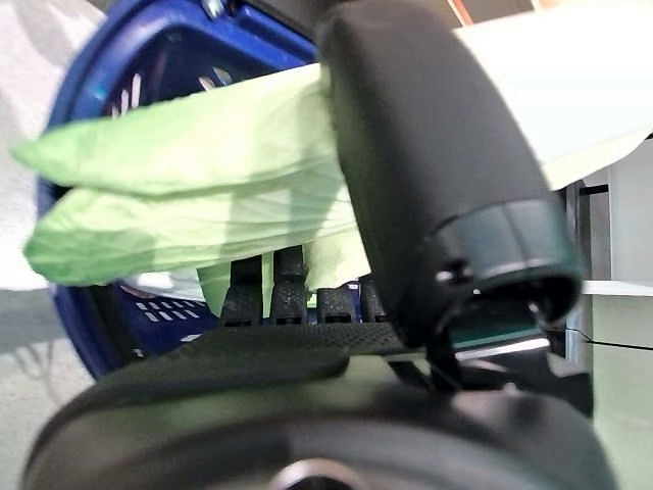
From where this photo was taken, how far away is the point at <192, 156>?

109 mm

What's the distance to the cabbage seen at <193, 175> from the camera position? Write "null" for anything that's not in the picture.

107 mm

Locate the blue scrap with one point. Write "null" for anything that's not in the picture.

null

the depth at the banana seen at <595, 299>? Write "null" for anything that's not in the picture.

null

